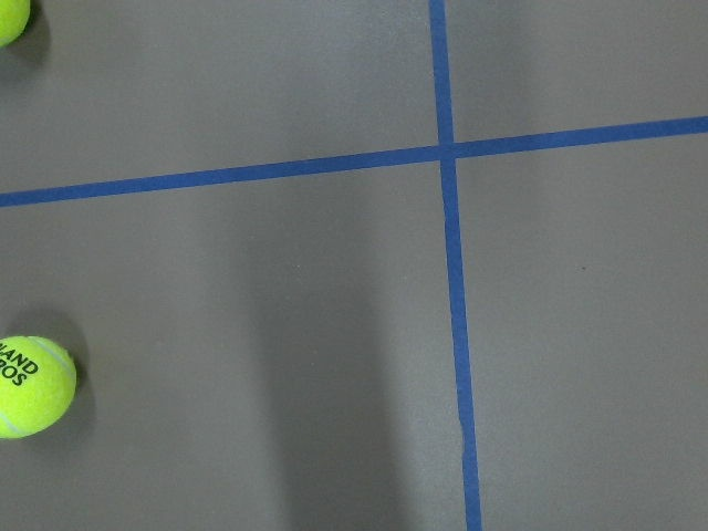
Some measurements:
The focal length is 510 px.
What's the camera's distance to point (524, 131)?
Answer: 13.1 inches
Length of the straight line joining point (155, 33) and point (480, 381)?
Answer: 13.1 inches
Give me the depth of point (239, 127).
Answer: 14.1 inches
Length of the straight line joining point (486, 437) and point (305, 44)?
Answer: 11.6 inches
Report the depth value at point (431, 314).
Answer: 13.7 inches
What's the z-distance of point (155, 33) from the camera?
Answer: 14.3 inches
